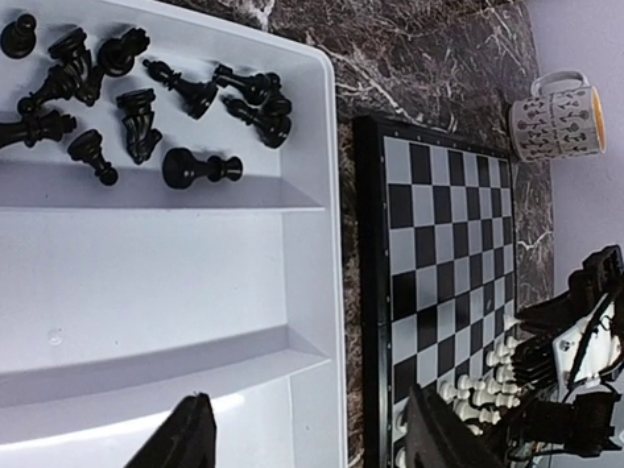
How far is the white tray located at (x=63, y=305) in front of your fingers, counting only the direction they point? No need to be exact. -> 6 centimeters
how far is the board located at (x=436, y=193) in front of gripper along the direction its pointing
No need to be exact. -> 25 centimeters
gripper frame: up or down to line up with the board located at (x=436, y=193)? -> down
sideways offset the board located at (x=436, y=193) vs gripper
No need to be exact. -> right: 10 centimeters
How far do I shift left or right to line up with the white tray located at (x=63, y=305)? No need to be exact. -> left: 10 centimeters
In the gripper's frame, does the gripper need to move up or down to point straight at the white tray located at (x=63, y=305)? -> down
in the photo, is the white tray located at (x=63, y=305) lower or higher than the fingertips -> higher
